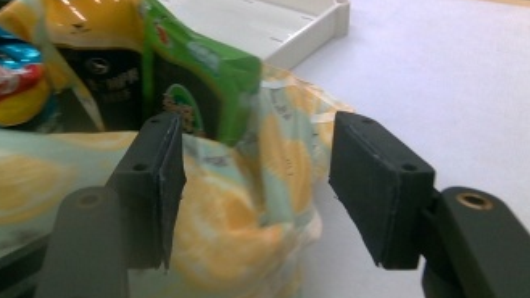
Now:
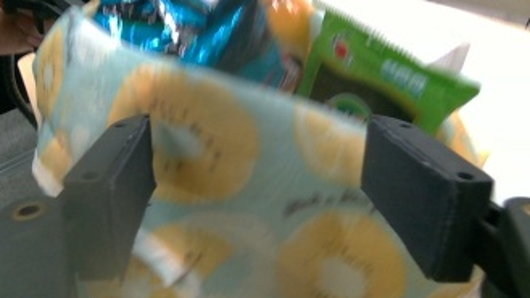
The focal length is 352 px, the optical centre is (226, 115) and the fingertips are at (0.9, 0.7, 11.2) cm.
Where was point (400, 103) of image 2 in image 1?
[210, 84]
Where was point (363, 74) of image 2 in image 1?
[181, 57]
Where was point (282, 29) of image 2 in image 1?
[85, 22]
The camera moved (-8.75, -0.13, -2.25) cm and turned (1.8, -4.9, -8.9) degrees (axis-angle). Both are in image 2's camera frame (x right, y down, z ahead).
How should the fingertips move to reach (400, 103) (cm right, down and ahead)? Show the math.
In image 1: (210, 84)
Lens distortion: small
With the camera's turn undone = (210, 84) rotated by (-1.8, 4.9, 8.9) degrees = (244, 95)
Disparity in x = 244 − 400 = -156 px
Pixels from centre = 244 − 226 = 18 px
Depth = (focal length × move right − pixels from centre × move ahead) ÷ disparity = (352 × (-8.75) − 18 × (-2.25)) ÷ (-156) = (-3080 − (-40.5)) ÷ (-156) = -3039.5 ÷ (-156) = 19.5 cm
Right of the camera = (x − centre x) × depth ÷ focal length = (400 − 226) × 19.5 ÷ 352 = 9.6 cm
Down from the camera = (y − centre y) × depth ÷ focal length = (103 − 115) × 19.5 ÷ 352 = -0.7 cm
From the fingertips = (right, down, depth) − fingertips = (9.6, -0.7, 19.5) − (0.9, 0.7, 11.2) = (8.7, -1.4, 8.3) cm
If I closed now, would that point be between the fingertips? no
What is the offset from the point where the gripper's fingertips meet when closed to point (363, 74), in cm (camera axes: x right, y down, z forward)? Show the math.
In image 1: (181, 57)
Lens distortion: small
With the camera's turn undone = (181, 57) rotated by (-1.8, 4.9, 8.9) degrees = (220, 65)
Disparity in x = 220 − 363 = -143 px
Pixels from centre = 220 − 226 = -6 px
Depth = (focal length × move right − pixels from centre × move ahead) ÷ disparity = (352 × (-8.75) − (-6) × (-2.25)) ÷ (-143) = (-3080 − 13.5) ÷ (-143) = -3093.5 ÷ (-143) = 21.6 cm
Right of the camera = (x − centre x) × depth ÷ focal length = (363 − 226) × 21.6 ÷ 352 = 8.4 cm
Down from the camera = (y − centre y) × depth ÷ focal length = (74 − 115) × 21.6 ÷ 352 = -2.5 cm
From the fingertips = (right, down, depth) − fingertips = (8.4, -2.5, 21.6) − (0.9, 0.7, 11.2) = (7.5, -3.2, 10.4) cm
If I closed now, would that point be between the fingertips? no
